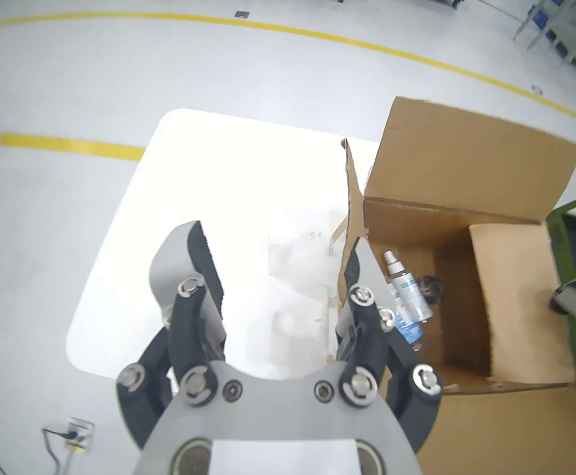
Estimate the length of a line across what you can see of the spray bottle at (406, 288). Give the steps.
True span ≈ 13.8 cm
Endpoints: (387, 251), (424, 322)
Span in pixels = √((424 - 387)² + (322 - 251)²) = 80 px
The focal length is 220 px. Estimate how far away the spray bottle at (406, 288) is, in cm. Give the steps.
Depth = focal length × true span / span in pixels = 220 × 13.8 / 80 = 38.0 cm
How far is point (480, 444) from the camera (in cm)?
18.5
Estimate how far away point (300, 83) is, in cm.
149.6
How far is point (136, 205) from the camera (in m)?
0.433
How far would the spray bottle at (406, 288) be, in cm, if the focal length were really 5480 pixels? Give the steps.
Depth = focal length × true span / span in pixels = 5480 × 13.8 / 80 = 945.3 cm
